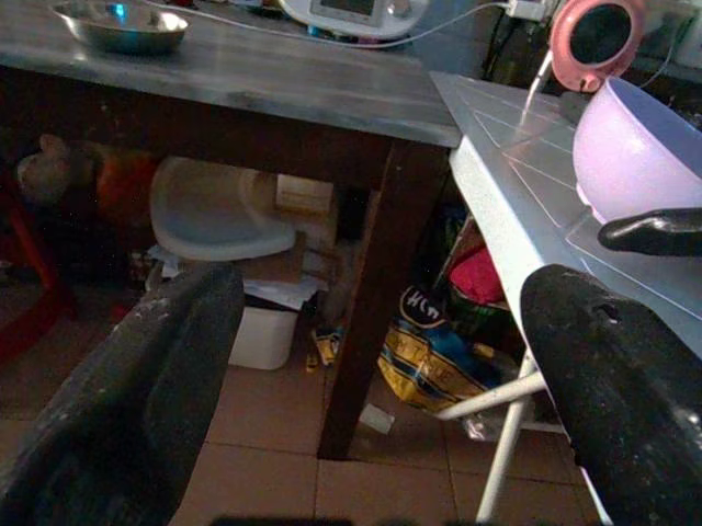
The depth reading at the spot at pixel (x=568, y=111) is 603 mm.
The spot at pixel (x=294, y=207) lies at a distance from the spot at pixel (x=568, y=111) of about 615 mm.
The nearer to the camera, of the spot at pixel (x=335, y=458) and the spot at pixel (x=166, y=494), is the spot at pixel (x=166, y=494).
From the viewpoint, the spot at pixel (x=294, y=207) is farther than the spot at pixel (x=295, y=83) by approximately 549 mm.
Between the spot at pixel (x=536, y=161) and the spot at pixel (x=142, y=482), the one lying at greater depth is the spot at pixel (x=536, y=161).
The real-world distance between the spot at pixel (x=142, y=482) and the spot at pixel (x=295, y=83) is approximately 483 mm.
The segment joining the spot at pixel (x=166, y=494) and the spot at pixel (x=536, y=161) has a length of 443 mm.
